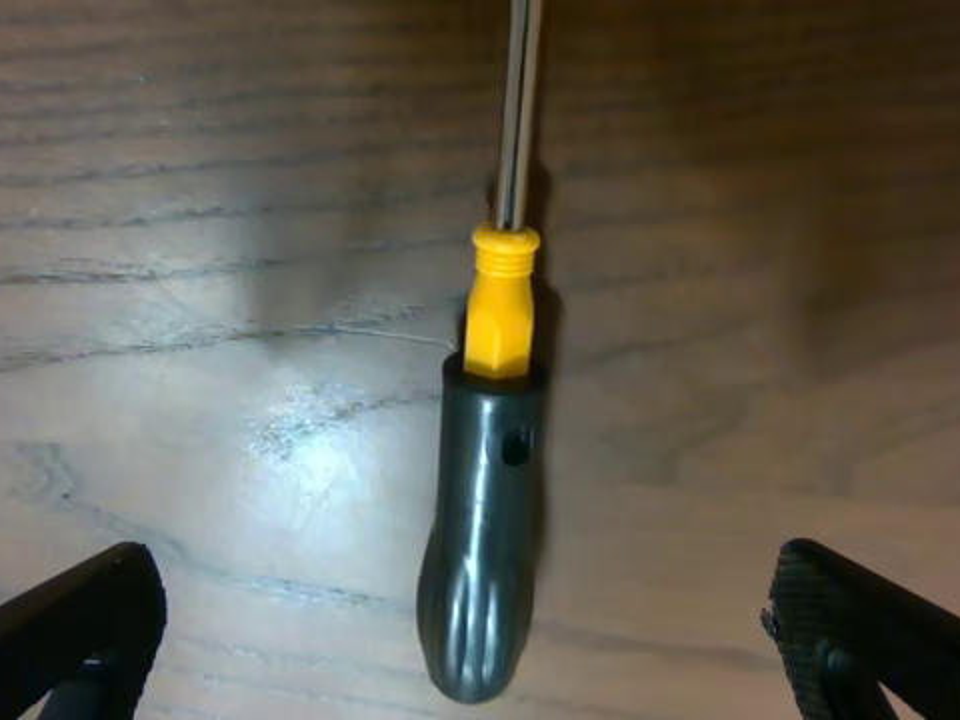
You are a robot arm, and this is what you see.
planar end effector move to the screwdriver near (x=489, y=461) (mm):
right: 6 and up: 10
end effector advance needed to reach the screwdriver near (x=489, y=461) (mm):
20
